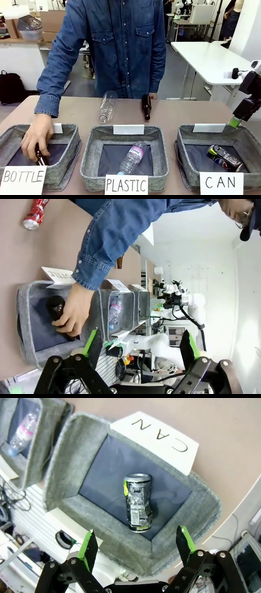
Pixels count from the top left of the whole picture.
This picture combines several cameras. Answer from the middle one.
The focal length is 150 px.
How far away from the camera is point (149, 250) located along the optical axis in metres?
4.141

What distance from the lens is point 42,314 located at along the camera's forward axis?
0.390 m

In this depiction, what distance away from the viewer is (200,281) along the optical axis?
354.8 centimetres

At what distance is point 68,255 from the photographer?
1.618ft

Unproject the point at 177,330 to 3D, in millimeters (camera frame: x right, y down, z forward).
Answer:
(1023, 686, 3025)

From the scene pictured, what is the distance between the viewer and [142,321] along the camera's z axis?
3.350ft

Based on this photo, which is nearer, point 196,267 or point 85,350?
point 85,350

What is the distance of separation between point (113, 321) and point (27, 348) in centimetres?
48.3

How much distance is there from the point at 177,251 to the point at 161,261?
55.6cm

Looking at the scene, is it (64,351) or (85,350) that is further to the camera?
(64,351)

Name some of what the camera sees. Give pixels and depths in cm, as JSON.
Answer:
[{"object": "bench", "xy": [16, 252], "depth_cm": 30.0}, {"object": "brown bottle", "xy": [55, 306], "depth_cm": 36.3}]

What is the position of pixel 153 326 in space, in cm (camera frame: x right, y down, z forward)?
(38.6, 47.1, 242.4)

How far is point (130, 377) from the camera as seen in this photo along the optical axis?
1257mm

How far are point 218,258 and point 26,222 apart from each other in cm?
404.4

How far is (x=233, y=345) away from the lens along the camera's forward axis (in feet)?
10.064

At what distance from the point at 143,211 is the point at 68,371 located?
0.363 meters

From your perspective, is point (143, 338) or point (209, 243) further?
point (209, 243)

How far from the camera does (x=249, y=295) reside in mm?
2502
